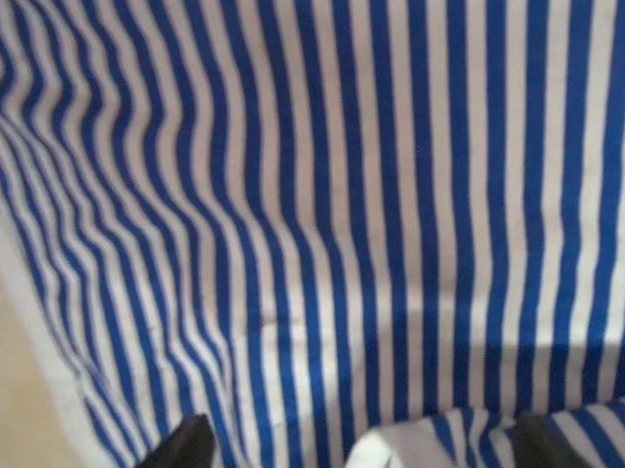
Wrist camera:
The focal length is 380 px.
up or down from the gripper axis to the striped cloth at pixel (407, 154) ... Up
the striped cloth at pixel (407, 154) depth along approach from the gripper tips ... 42 mm
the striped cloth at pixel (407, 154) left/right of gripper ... Right
